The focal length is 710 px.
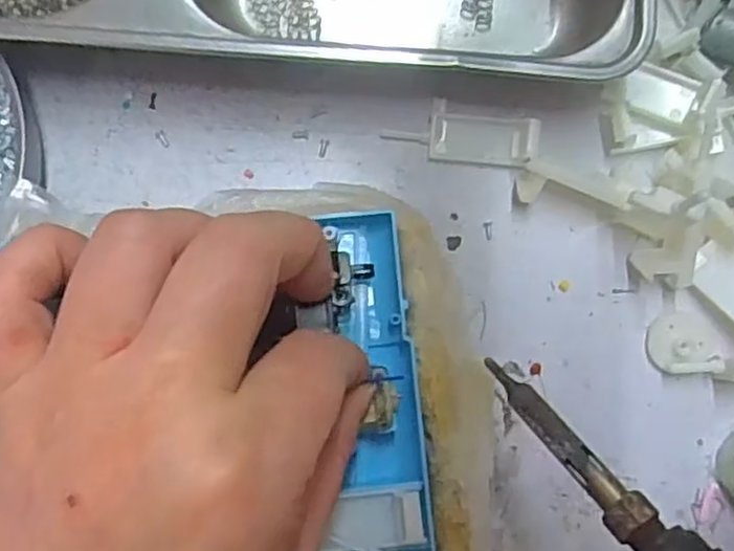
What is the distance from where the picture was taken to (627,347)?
27.2 centimetres

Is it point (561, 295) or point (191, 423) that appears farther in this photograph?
point (561, 295)

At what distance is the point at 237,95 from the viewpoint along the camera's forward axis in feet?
0.929

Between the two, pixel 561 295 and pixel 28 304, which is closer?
pixel 28 304

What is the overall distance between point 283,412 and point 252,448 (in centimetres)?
1.2

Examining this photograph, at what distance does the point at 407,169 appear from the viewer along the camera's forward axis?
28.0cm

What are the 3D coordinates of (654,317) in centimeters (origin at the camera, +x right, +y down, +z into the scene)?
(11.0, 1.6, 27.2)

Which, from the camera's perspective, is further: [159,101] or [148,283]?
[159,101]

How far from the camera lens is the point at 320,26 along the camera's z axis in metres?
0.282

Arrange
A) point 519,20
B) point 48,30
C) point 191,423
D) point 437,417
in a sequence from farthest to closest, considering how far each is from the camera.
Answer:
point 519,20
point 48,30
point 437,417
point 191,423

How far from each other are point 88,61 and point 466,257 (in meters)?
0.169

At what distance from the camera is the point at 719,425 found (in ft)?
0.884

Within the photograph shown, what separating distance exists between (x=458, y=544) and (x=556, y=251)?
0.117 metres

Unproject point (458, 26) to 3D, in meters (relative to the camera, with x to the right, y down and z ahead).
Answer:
(0.036, -0.099, 0.283)

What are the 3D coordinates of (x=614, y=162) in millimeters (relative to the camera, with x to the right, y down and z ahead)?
(97, -44, 280)

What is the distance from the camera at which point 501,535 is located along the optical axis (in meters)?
0.265

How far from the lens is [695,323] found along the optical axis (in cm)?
27.2

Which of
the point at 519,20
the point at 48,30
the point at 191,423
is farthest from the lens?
the point at 519,20

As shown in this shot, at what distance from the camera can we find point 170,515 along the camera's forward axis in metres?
0.141

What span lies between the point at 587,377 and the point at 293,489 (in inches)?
6.16

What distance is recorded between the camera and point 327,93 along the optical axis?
0.929 ft

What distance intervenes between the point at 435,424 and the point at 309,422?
0.080m

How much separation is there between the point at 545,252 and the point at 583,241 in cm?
1.6
